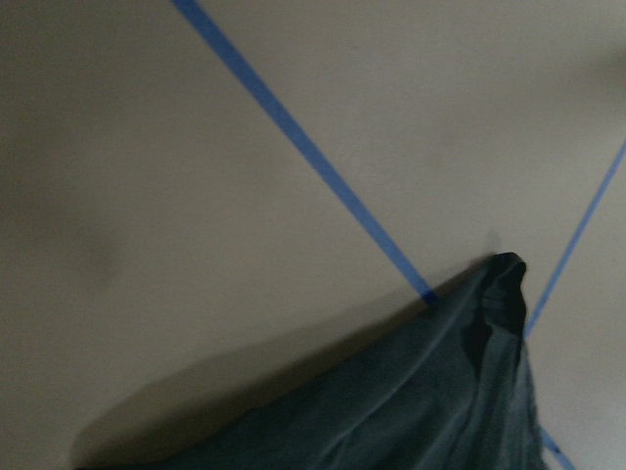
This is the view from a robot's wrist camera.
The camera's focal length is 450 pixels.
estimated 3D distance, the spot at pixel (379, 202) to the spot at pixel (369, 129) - 0.04 m
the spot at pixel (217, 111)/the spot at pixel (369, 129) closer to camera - the spot at pixel (217, 111)
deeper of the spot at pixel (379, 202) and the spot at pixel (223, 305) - the spot at pixel (379, 202)
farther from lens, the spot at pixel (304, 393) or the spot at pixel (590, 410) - the spot at pixel (590, 410)
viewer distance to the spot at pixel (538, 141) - 0.36 m
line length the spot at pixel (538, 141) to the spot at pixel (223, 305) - 0.28 m
